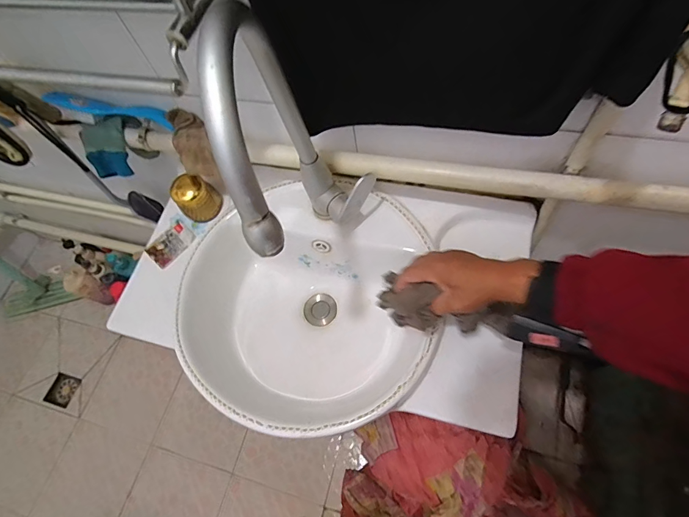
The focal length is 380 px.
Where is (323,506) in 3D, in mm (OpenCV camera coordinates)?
(-60, 702, 1086)

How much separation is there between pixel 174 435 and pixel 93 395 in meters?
0.347

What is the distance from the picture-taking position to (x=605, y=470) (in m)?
0.812

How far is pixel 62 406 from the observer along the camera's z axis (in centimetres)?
132.0

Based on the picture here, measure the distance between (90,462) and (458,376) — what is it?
129.9 cm

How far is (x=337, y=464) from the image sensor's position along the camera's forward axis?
3.765ft

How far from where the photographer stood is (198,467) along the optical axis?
3.848ft

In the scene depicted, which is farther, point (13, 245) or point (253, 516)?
point (13, 245)

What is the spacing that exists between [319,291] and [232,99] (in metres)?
0.491

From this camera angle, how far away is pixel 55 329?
1.451 meters

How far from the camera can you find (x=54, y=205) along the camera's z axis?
1.172 metres

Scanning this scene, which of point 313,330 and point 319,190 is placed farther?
point 313,330

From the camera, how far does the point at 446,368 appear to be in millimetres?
544

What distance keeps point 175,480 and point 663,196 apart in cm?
136.4

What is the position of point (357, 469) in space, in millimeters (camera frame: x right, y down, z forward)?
(37, 627, 1143)

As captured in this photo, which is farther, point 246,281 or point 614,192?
point 246,281

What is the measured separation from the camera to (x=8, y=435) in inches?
50.39

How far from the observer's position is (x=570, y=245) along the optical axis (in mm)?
669

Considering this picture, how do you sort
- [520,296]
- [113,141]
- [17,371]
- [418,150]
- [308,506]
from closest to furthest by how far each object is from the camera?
[520,296] < [418,150] < [113,141] < [308,506] < [17,371]

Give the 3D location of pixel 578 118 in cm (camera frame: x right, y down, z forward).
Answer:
(27.9, -16.6, 45.7)

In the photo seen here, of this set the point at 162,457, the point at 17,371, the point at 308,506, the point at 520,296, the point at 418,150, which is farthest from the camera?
the point at 17,371

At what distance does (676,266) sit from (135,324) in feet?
2.334

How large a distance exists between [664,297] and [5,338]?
6.381ft
